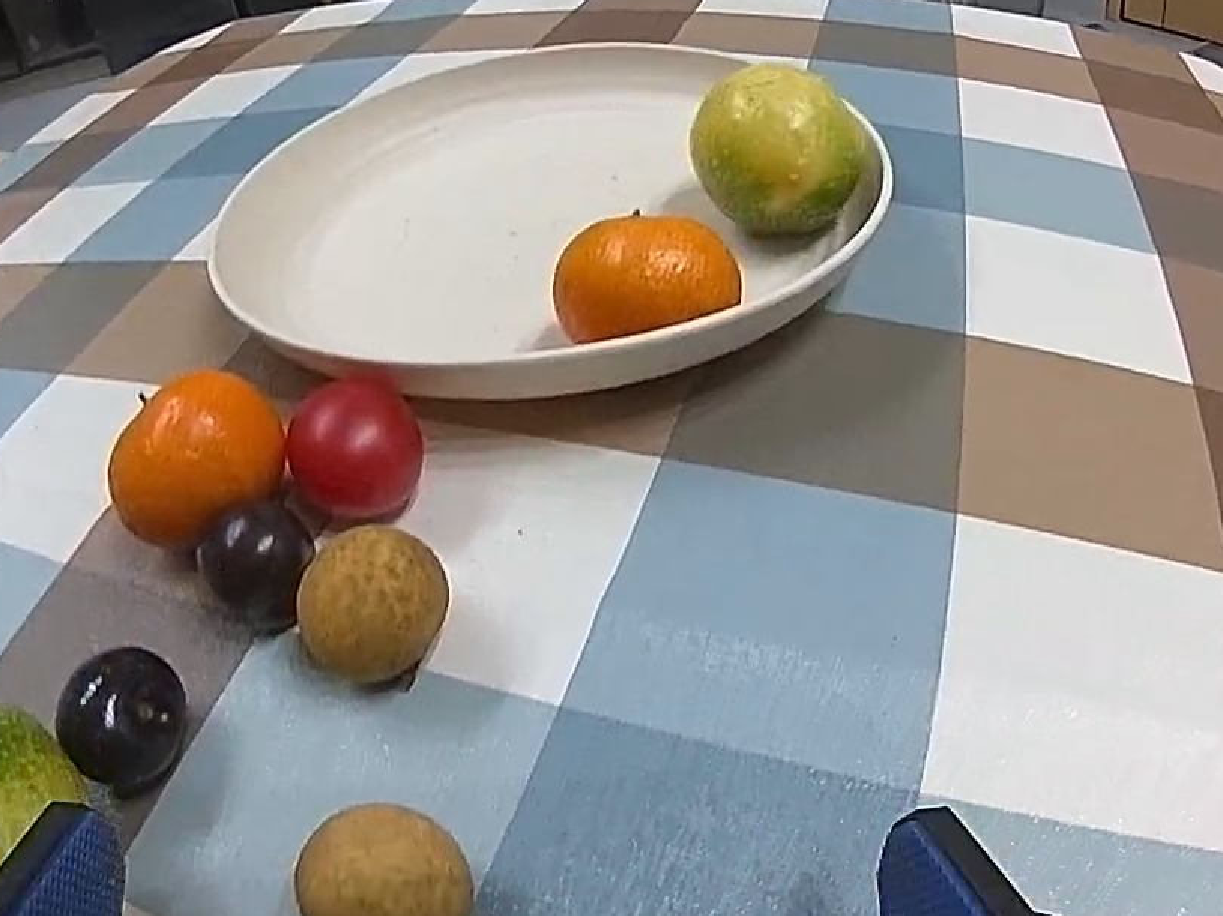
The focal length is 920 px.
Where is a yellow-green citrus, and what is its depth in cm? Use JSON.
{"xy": [779, 150], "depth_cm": 20.9}
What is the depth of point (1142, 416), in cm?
17.9
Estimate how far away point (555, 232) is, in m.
0.259
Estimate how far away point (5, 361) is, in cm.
29.1
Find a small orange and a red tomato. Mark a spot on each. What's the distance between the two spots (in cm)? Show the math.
Small orange: at (648, 278), depth ≈ 18.4 cm
Red tomato: at (355, 446), depth ≈ 18.1 cm
Offset across the image ≈ 7.0 cm
Depth offset = 18.4 - 18.1 = 0.3 cm
Distance = √(offset across the image² + depth offset²) = √(7.0² + 0.3²) = 7.0 cm
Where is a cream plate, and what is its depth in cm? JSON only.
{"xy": [430, 248], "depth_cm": 26.7}
